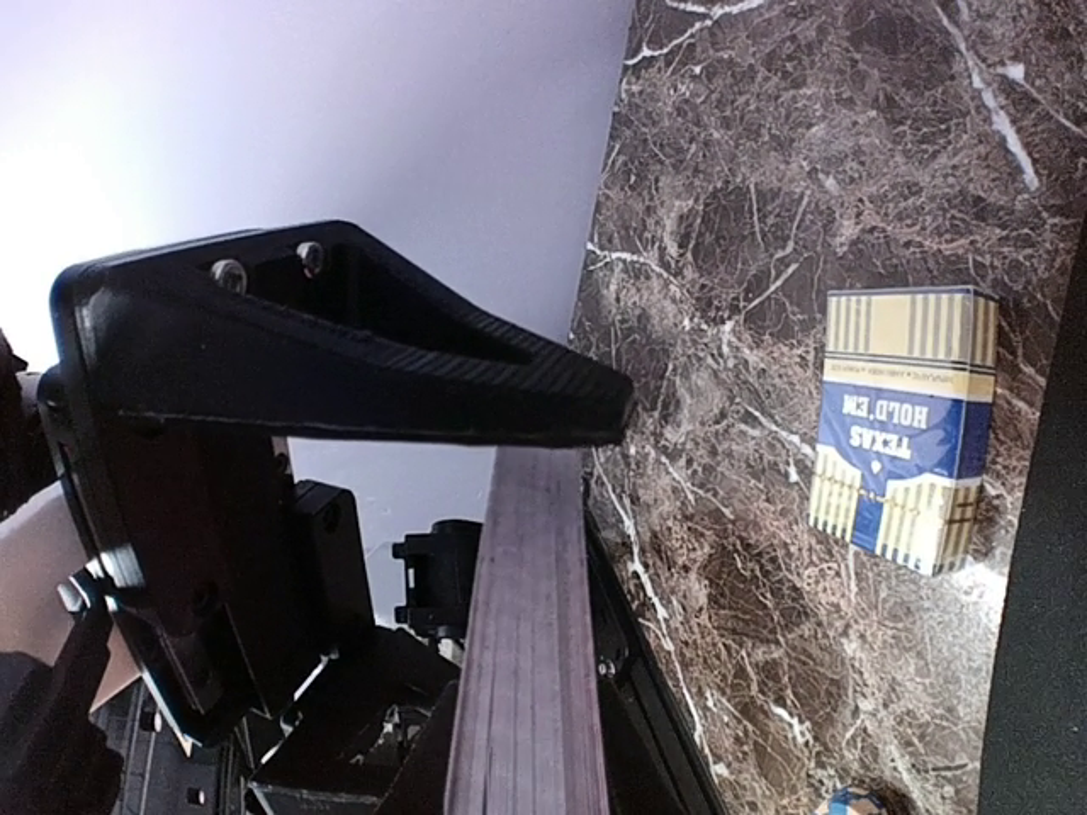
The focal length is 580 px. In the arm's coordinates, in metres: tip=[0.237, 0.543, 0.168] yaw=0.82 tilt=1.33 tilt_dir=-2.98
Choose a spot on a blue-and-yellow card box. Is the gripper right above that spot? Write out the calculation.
Blue-and-yellow card box: at (911, 352)
Spot straight below the gripper: (994, 596)
Gap right in the picture ≈ -0.014 m
Gap up in the picture ≈ 0.081 m
Picture right, in the arm's axes = (cos(yaw), sin(yaw)) = (cos(0.82), sin(0.82)) = (0.682, 0.731)
Picture up, in the arm's axes = (-sin(yaw), cos(yaw)) = (-0.731, 0.682)
Move = gap right × picture right + gap up × picture up = -0.014 × (0.682, 0.731) + 0.081 × (-0.731, 0.682) = (-0.069, 0.045) m
New position = tip + move = (0.237, 0.543) + (-0.069, 0.045) = (0.168, 0.588) m
Distance to move = √((-0.069)² + 0.045²) = 0.082 m
Lined up (within 0.02 m)? 0.082 ≥ 0.02, so no
